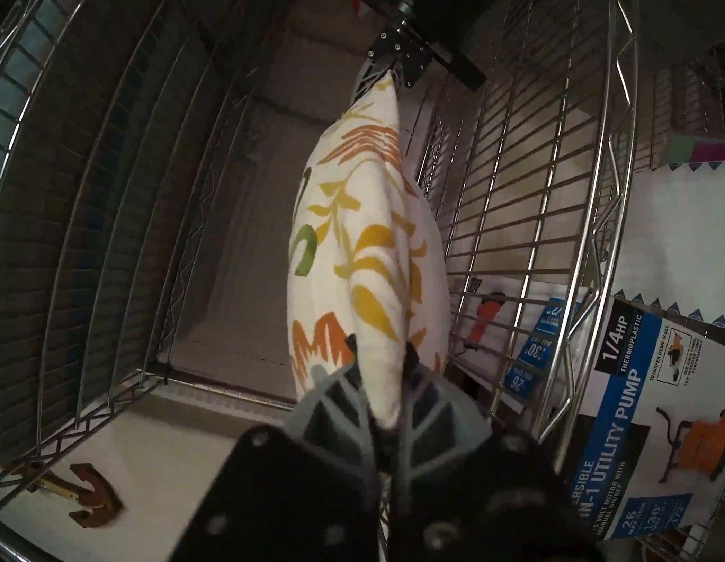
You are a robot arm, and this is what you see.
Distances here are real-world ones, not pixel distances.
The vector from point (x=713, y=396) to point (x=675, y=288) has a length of 20.1 centimetres.
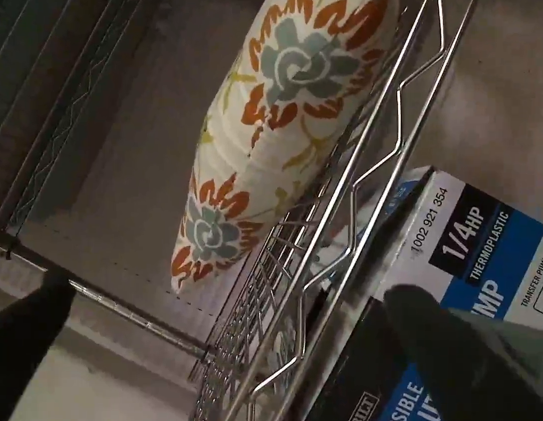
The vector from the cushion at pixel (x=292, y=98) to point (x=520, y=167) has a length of 60.7 centimetres.
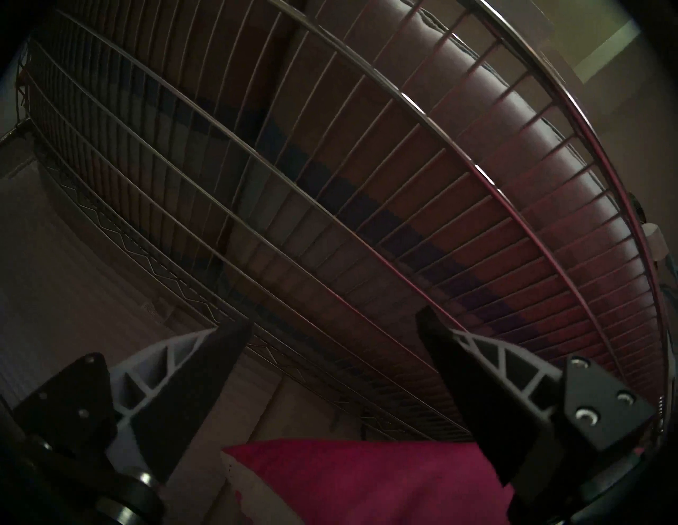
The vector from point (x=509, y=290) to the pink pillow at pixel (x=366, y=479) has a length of 16.2 centimetres.
